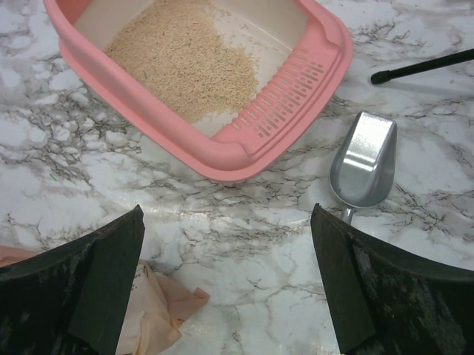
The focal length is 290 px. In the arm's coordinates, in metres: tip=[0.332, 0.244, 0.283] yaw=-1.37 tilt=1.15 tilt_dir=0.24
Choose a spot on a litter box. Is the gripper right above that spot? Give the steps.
Litter box: pixel (300, 42)
Going straight down, the gripper lands at: (252, 245)
Offset right in the picture ≈ 0.074 m
Offset up in the picture ≈ 0.252 m
Picture right, in the arm's axes = (cos(yaw), sin(yaw)) = (cos(-1.37), sin(-1.37)) = (0.199, -0.980)
Picture up, in the arm's axes = (-sin(yaw), cos(yaw)) = (0.980, 0.199)
Move = offset right × picture right + offset up × picture up = 0.074 × (0.199, -0.980) + 0.252 × (0.980, 0.199) = (0.262, -0.022) m
New position = tip + move = (0.332, 0.244) + (0.262, -0.022) = (0.594, 0.222) m
Distance to move = √(0.262² + (-0.022)²) = 0.263 m
Lined up (within 0.02 m)? 0.263 ≥ 0.02, so no
